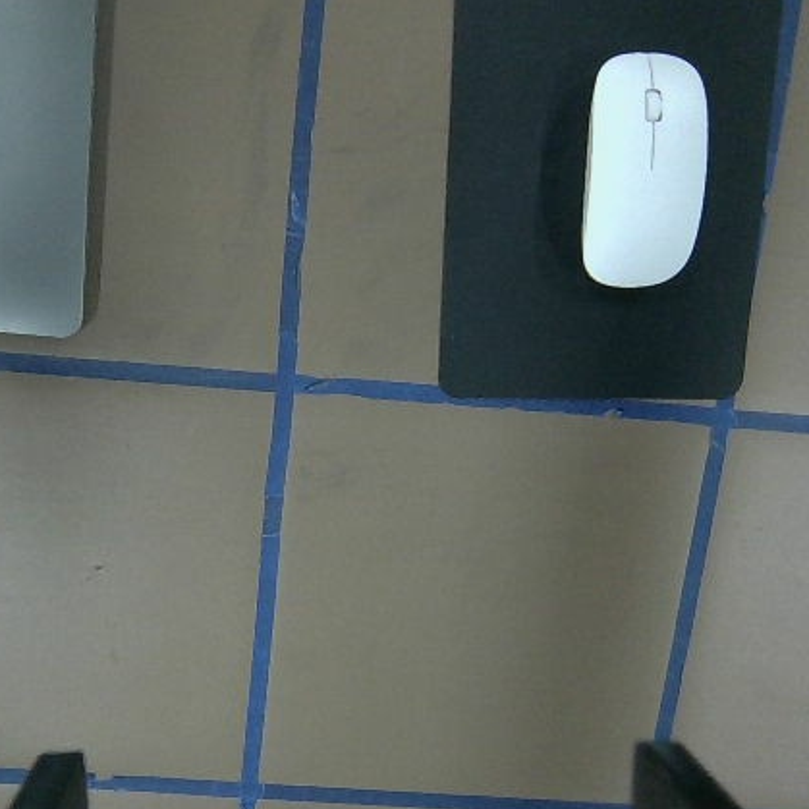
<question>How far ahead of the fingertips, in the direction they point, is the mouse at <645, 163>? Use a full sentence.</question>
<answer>Moving straight along its axis, the tool tip reaches the level of the mouse at <645, 163> after 28.6 cm.</answer>
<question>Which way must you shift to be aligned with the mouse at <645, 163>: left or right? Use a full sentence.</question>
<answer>The side of the gripper that the mouse at <645, 163> is on is the right.</answer>
